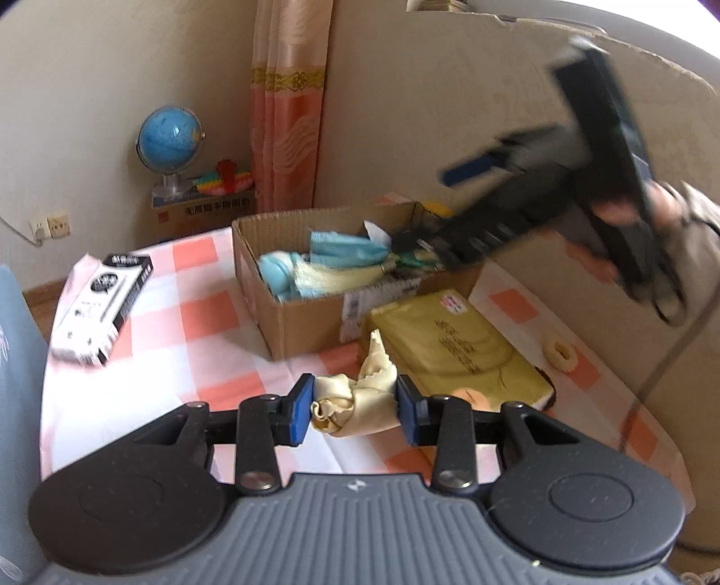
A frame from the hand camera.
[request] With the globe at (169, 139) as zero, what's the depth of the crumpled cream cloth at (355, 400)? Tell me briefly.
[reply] That's about -64.5 cm.
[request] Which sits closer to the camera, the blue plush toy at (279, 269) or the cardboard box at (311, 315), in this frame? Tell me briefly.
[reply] The nearer one is the cardboard box.
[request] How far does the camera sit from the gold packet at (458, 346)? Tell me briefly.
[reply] The depth is 24.5 cm.
